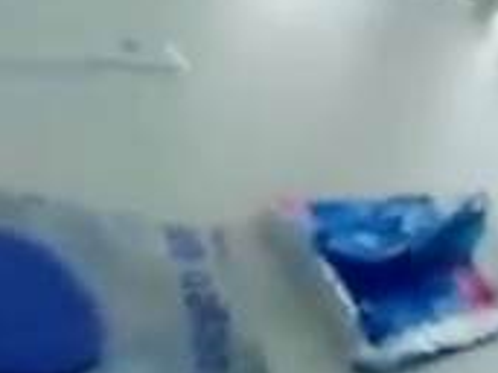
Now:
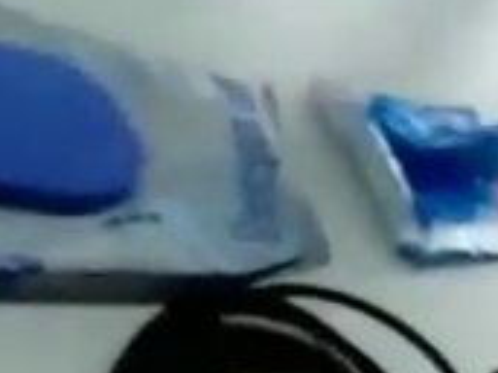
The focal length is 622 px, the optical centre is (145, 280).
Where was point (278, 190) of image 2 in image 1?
[229, 341]
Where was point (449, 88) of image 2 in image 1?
[405, 169]
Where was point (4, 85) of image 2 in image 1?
out of view
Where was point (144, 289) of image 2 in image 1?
out of view
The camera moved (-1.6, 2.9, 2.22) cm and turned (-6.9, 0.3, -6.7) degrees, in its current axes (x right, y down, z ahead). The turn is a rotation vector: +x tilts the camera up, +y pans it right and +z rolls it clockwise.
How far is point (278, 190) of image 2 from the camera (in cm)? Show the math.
In image 1: (229, 341)
Lens distortion: small
Corrected for the turn = (229, 341) rotated by (6.9, -0.3, 6.7) degrees = (222, 275)
Shift in y = 275 - 190 = 85 px
Pixels from centre = 275 - 280 = -5 px
Depth = (focal length · move down - pixels from centre · move ahead) / shift = (622 · 2.9 - (-5) · 2.22) / 85 = (1803.8 - (-11.1)) / 85 = 1814.9 / 85 = 21.4 cm
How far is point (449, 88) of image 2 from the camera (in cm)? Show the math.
In image 1: (405, 169)
Lens distortion: too large to triangulate
Depth ≈ 36.9 cm
